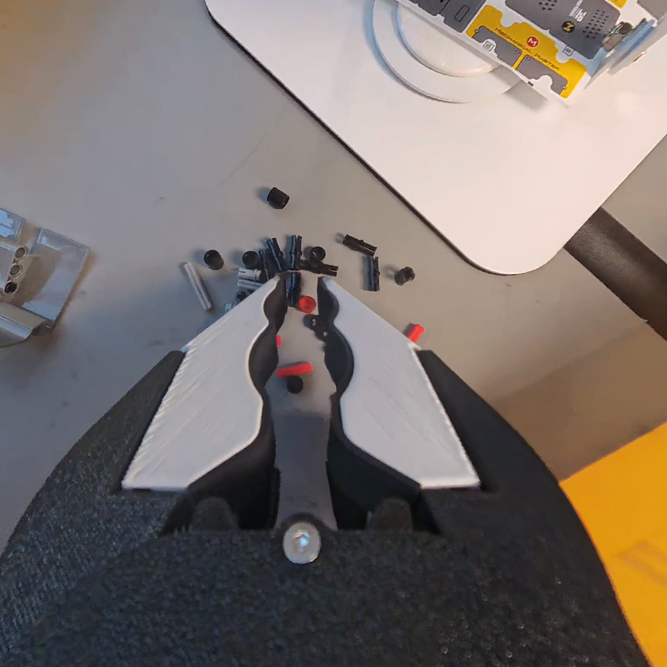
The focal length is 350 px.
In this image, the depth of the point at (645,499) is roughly 13.3 cm.
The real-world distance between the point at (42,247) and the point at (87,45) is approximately 10.6 cm.
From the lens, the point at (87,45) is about 15.8 cm away.
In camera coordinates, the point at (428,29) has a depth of 16.7 cm.
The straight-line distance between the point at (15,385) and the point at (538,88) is 27.7 cm.
